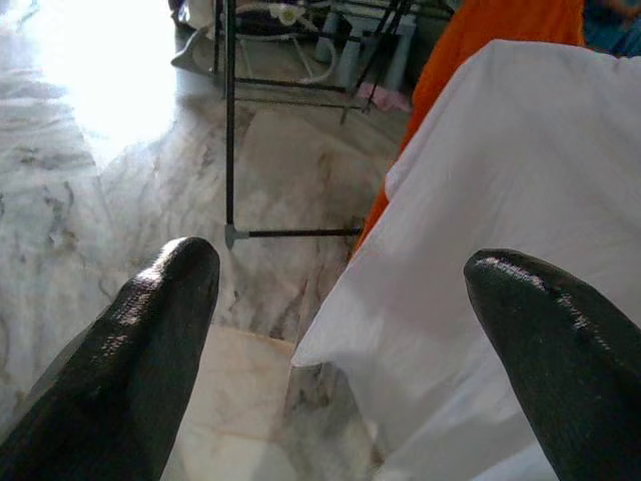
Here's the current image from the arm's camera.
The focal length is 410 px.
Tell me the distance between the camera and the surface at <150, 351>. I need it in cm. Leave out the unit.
6.5
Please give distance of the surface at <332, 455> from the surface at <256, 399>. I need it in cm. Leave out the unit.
17.4
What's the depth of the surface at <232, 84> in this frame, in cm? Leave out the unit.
84.4
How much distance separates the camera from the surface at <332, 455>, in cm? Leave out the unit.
74.9
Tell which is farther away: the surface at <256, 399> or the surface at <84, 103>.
surface at <84, 103>
